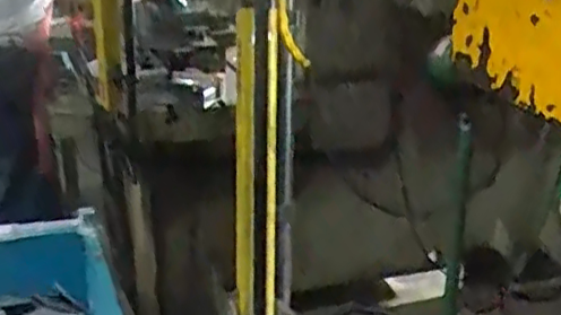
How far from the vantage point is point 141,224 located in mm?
1858

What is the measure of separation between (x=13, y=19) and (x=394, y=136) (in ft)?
3.378

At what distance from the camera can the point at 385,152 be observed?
2.051 m

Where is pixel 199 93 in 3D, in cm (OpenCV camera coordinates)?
(-18.8, -15.0, 170.1)

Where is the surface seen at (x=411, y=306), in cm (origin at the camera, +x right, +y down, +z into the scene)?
(40.3, 46.1, 226.4)

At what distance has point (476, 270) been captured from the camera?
7.548 ft

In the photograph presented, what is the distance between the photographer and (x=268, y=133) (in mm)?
700

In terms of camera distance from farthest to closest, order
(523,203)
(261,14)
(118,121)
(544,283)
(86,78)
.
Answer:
(544,283) → (523,203) → (86,78) → (118,121) → (261,14)

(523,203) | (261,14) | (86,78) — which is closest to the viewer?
(261,14)

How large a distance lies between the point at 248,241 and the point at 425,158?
4.405 ft

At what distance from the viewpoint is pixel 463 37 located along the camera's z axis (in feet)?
1.294

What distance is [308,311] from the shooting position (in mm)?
2156

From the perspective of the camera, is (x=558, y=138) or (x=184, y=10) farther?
(x=558, y=138)

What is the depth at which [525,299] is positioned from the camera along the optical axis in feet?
8.050

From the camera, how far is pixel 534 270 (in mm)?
2420

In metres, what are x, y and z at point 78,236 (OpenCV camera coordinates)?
(-0.518, 0.203, 1.859)

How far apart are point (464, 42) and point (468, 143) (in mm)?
1258

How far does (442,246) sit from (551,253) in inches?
17.04

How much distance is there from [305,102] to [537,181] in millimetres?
814

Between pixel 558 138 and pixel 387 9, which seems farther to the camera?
pixel 558 138

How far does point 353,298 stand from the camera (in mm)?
2231

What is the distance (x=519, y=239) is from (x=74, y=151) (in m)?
1.366

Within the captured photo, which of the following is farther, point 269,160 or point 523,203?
point 523,203
